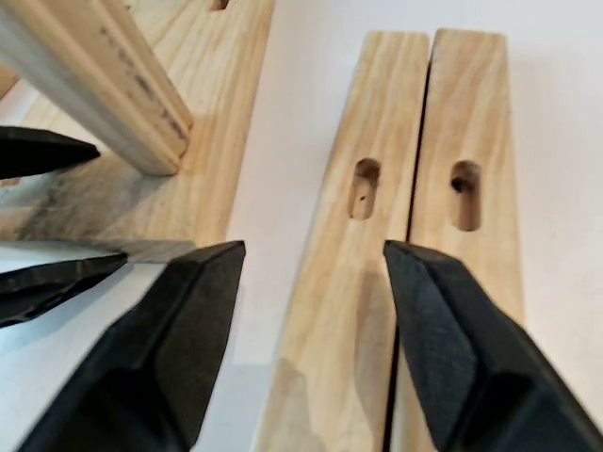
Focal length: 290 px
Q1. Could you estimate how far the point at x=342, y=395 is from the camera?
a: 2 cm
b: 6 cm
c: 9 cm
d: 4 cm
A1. c: 9 cm

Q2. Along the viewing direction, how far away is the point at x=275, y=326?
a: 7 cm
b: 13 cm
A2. b: 13 cm

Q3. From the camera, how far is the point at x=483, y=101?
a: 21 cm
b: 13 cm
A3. b: 13 cm

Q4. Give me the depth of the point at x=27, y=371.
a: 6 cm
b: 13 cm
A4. b: 13 cm

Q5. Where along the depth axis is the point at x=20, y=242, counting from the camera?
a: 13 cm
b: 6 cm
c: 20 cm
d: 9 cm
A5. a: 13 cm

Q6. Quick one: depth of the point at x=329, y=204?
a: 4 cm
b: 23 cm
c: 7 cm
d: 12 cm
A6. d: 12 cm

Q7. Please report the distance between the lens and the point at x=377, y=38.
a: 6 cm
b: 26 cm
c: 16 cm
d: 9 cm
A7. c: 16 cm

